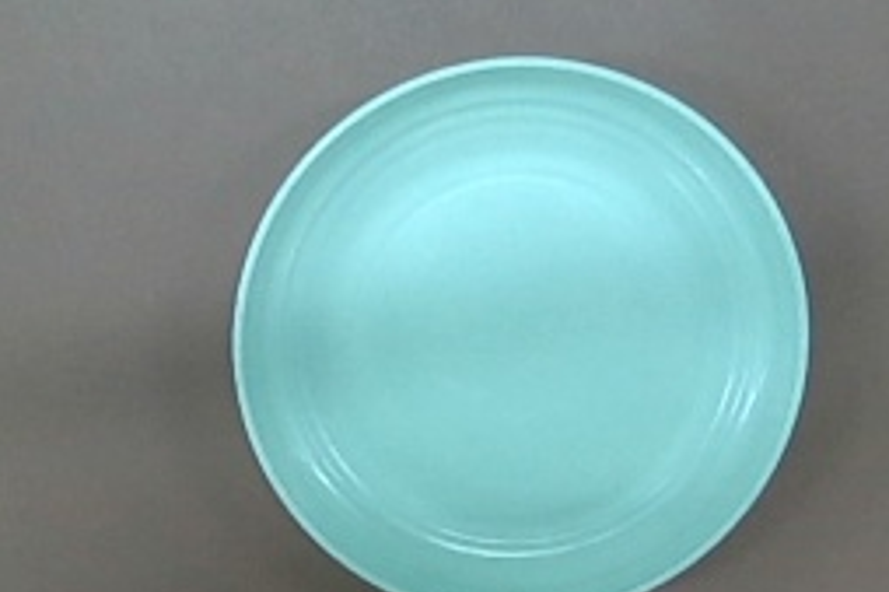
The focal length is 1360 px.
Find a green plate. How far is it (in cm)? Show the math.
Location: (523, 324)
Endpoints: (236, 339), (806, 339)
Span in the image = 806 - 236 = 570 px
Physical span: about 19.6 cm
Distance = focal length * physical span / span in the image = 1360 * 19.6 / 570 = 46.8 cm
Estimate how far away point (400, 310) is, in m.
0.482
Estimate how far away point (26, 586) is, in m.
0.512
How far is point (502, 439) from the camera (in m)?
0.497
